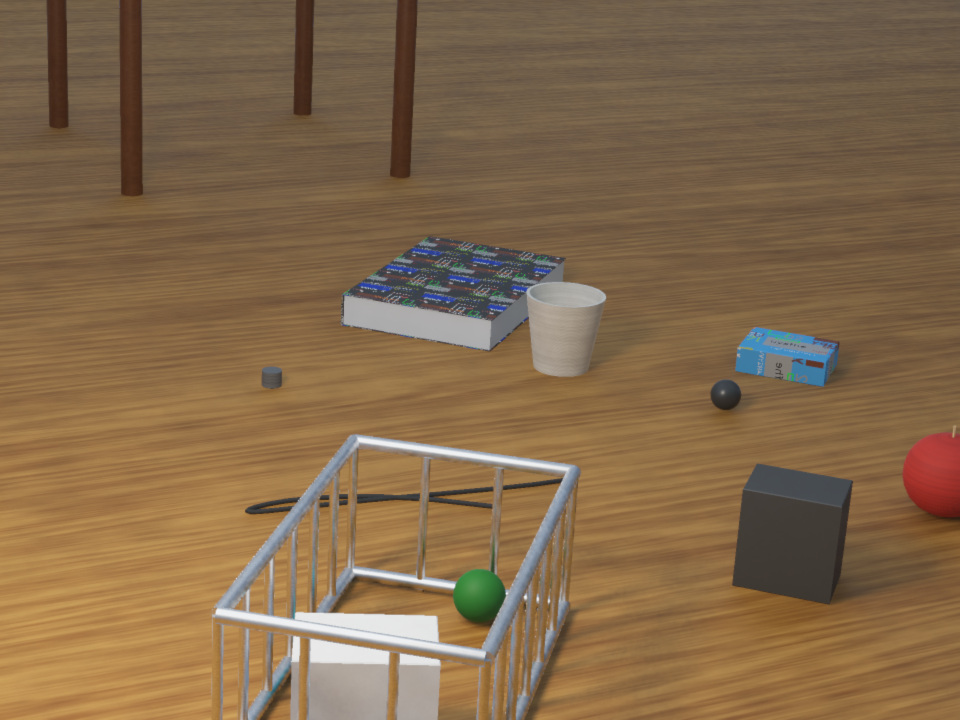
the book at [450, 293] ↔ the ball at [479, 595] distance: 0.69 m
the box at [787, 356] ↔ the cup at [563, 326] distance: 0.24 m
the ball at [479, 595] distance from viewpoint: 1.42 m
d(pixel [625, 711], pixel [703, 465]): 0.46 m
